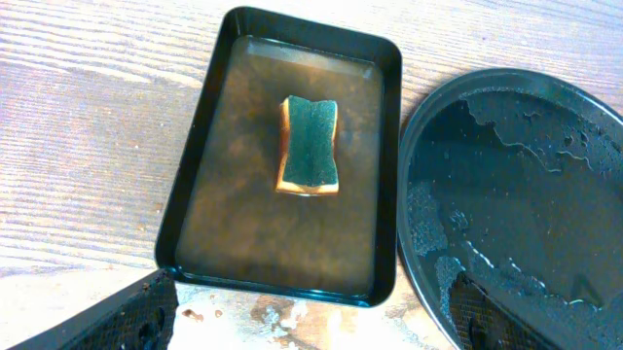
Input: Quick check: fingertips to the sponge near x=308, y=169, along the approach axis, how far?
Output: 18.3 centimeters along the approach axis.
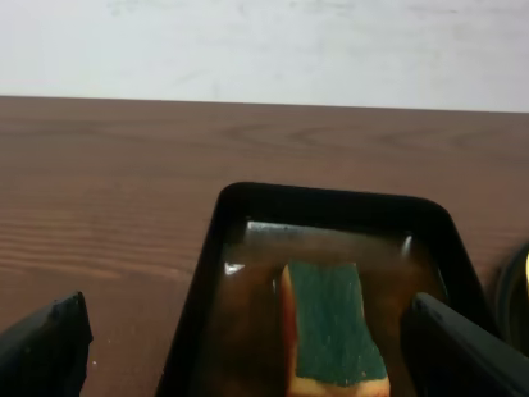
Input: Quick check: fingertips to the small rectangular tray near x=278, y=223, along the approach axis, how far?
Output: 23.8 centimeters along the approach axis.
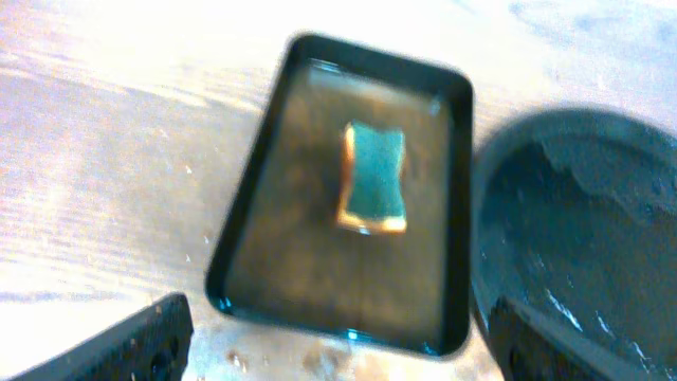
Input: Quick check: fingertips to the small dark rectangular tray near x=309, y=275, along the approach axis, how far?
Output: 14.4 centimeters along the approach axis.
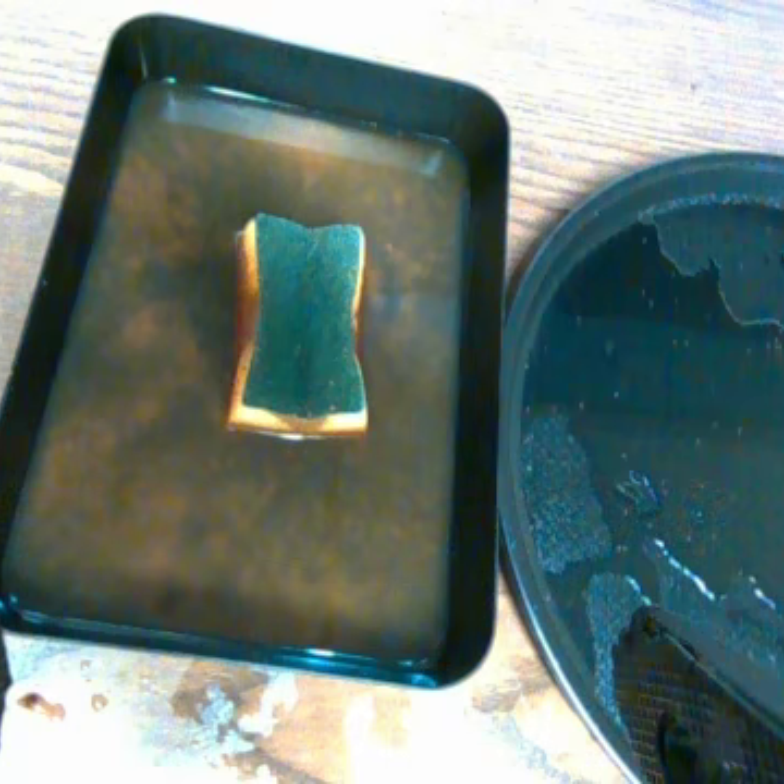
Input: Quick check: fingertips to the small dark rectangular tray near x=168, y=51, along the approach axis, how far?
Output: 29.2 centimeters along the approach axis.
